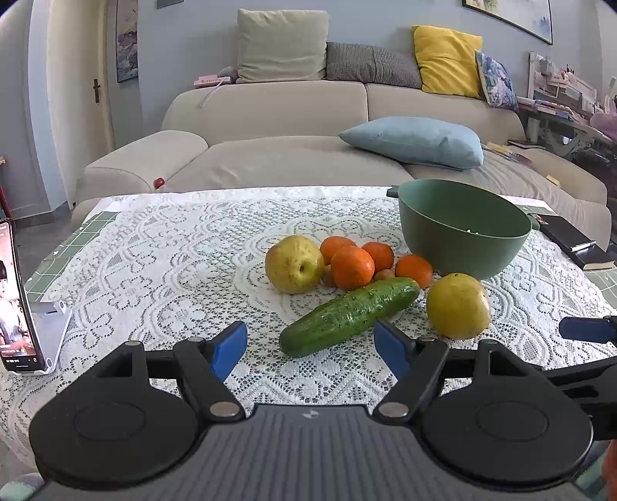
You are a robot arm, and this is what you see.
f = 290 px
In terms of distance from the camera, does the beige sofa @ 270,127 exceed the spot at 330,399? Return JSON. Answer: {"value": true}
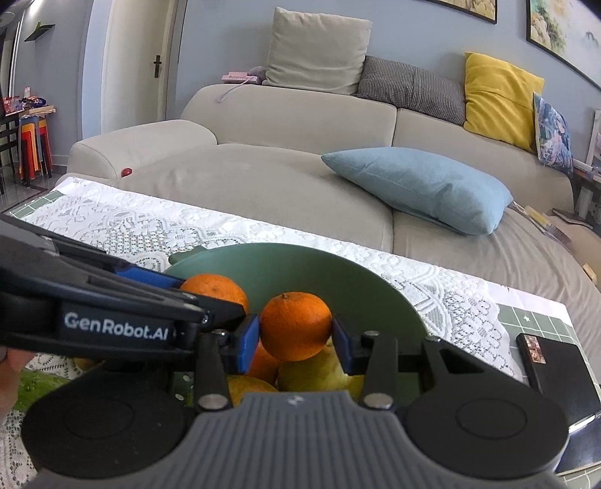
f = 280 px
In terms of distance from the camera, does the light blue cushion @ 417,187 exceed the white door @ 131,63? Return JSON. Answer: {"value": false}
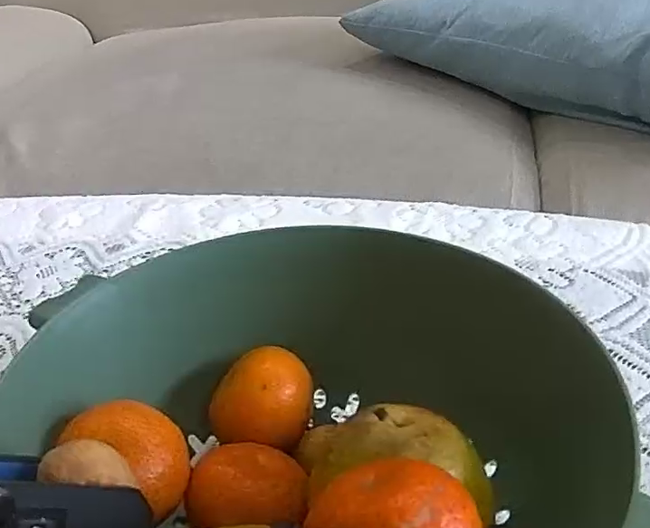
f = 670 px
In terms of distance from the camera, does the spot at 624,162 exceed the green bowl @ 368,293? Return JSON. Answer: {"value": true}
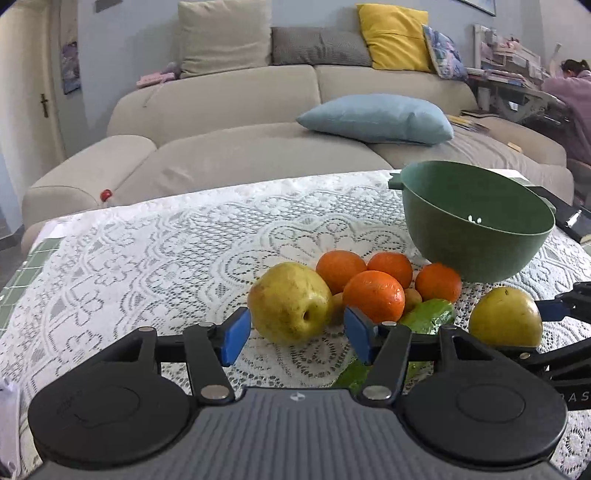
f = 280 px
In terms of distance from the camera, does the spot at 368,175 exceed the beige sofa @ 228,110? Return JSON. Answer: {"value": false}
